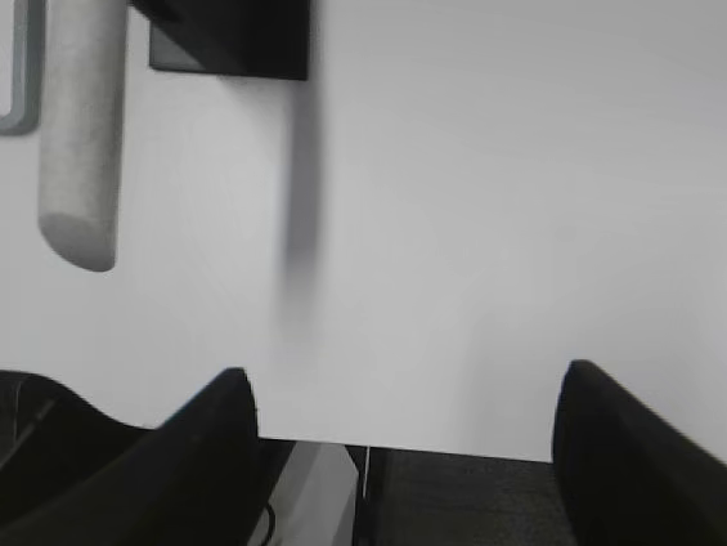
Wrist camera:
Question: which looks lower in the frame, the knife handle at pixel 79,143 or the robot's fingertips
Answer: the robot's fingertips

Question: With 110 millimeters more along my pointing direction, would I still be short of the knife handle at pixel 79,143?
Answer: no

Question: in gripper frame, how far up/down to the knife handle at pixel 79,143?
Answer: 36 millimeters up

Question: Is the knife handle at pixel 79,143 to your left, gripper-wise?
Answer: yes

